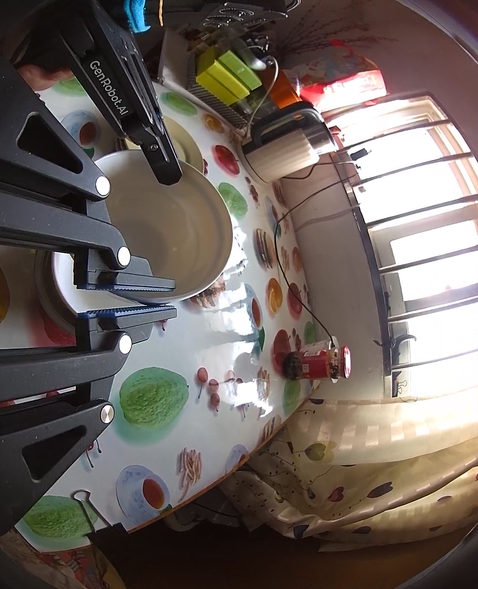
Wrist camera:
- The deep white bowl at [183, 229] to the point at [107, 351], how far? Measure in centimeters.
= 11.4
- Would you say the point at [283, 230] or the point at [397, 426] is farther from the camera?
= point at [283, 230]
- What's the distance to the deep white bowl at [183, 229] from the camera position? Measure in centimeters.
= 15.9
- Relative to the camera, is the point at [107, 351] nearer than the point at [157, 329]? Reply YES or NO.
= YES
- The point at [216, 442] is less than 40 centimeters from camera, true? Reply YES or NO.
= YES
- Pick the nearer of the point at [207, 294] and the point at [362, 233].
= point at [207, 294]
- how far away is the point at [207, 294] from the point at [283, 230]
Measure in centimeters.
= 38.0
